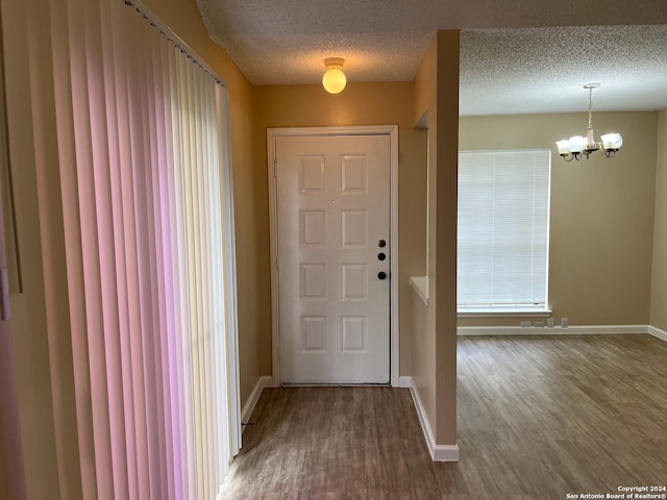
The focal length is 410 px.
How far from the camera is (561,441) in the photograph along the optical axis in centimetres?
267

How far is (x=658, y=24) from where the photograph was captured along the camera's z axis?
2.30 metres

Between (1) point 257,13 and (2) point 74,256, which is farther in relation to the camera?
(1) point 257,13

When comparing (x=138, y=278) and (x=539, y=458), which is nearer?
(x=138, y=278)

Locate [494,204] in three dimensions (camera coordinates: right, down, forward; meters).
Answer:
(1.86, -0.52, 4.79)

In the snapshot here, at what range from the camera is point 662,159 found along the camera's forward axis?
459 centimetres

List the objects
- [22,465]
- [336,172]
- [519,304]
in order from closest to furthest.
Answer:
[22,465]
[336,172]
[519,304]

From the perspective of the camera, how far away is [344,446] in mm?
2668

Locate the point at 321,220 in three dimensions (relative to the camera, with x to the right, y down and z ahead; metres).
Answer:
(-0.10, -0.25, 3.51)

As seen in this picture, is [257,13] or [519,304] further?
[519,304]

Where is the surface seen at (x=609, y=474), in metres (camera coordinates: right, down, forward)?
(1.55, 1.26, 2.33)

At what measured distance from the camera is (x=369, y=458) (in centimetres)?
252

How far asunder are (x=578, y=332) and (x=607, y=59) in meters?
3.18

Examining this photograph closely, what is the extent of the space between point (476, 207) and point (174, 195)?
12.7 ft

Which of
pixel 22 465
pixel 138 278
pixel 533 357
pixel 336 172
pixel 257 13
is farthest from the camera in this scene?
pixel 533 357

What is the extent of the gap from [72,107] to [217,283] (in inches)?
53.3

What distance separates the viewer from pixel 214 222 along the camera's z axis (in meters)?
2.25

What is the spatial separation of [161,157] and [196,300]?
2.28 feet

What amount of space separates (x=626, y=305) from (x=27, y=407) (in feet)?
18.6

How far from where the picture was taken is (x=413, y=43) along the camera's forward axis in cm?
254

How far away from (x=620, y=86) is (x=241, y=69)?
3.22 m

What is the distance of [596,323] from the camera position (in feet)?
15.9

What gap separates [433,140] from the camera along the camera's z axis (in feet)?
8.02
